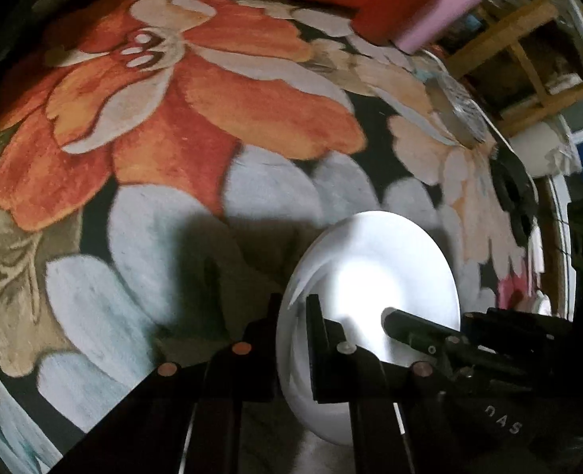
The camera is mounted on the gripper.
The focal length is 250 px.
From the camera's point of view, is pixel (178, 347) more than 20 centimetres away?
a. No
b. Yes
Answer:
a
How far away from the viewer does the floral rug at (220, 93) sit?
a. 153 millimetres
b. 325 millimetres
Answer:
a
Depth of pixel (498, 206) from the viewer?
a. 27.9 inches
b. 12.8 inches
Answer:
b
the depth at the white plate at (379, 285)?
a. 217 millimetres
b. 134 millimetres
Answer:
b
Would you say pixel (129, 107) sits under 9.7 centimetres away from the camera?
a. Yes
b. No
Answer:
b
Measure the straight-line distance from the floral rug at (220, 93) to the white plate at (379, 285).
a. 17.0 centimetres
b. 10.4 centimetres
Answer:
a
